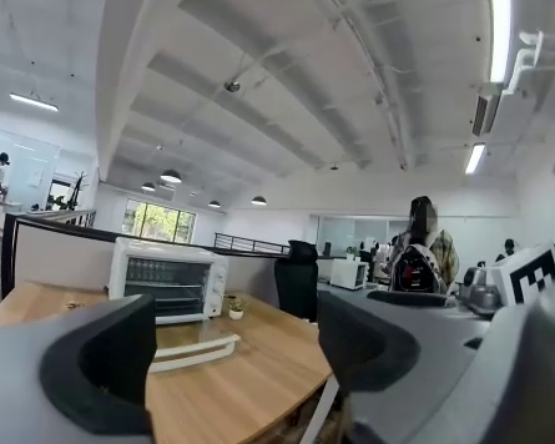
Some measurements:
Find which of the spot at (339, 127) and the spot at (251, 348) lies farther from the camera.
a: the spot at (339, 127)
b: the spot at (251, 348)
a: the spot at (339, 127)
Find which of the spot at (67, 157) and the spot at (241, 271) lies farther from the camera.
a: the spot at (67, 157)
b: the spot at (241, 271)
a: the spot at (67, 157)
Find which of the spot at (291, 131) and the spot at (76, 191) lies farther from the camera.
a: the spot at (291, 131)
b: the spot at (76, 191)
a: the spot at (291, 131)
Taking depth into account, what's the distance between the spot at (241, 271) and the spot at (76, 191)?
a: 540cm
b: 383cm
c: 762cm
b: 383cm
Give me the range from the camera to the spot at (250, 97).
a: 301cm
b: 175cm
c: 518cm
a: 301cm
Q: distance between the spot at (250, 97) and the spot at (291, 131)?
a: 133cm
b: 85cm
a: 133cm
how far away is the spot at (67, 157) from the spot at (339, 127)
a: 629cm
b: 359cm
a: 629cm
